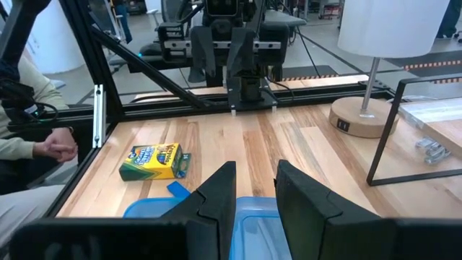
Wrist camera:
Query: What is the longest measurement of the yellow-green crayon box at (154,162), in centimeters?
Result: 12.4
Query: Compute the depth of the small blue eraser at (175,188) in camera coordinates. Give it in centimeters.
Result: 40.6
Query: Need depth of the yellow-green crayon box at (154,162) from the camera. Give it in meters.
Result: 0.428
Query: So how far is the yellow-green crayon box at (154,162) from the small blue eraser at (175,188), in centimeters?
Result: 6.5
